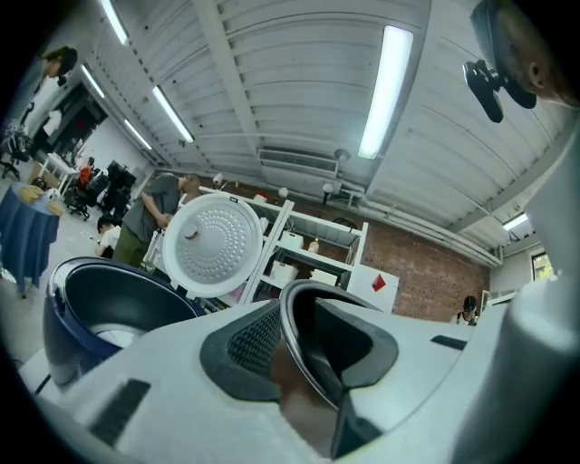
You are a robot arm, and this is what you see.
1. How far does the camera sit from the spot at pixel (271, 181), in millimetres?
Approx. 2439 mm
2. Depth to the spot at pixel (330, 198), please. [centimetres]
Approx. 226.0 cm
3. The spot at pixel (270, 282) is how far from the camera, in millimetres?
Approx. 1396 mm
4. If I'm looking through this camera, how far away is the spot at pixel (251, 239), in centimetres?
Approx. 31.8 cm
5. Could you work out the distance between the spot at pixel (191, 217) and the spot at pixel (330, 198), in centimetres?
Approx. 219.9 cm
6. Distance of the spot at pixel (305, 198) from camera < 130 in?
Yep
